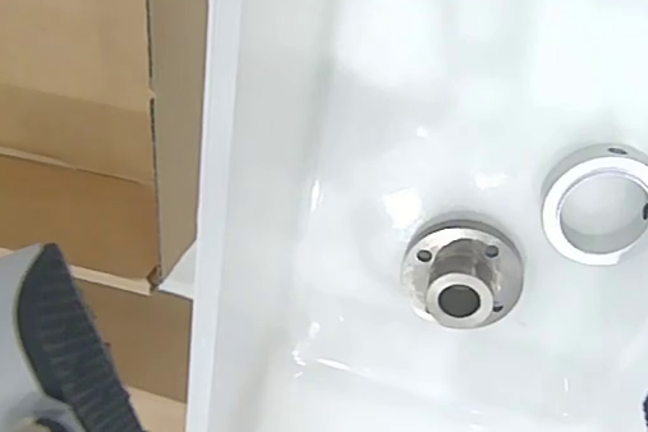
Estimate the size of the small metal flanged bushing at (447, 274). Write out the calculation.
True size ~ 5.4 cm
Opposite edges: (401, 274), (522, 274)
Apparent size = 522 - 401 = 121 px
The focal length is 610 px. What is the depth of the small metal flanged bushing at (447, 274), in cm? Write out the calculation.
Distance = focal length * true size / apparent size = 610 * 5.4 / 121 = 27.2 cm
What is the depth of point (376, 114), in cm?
25.2
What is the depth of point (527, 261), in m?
0.278
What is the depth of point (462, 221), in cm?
27.1
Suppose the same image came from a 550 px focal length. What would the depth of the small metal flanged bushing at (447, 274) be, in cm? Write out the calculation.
Distance = focal length * true size / apparent size = 550 * 5.4 / 121 = 24.5 cm
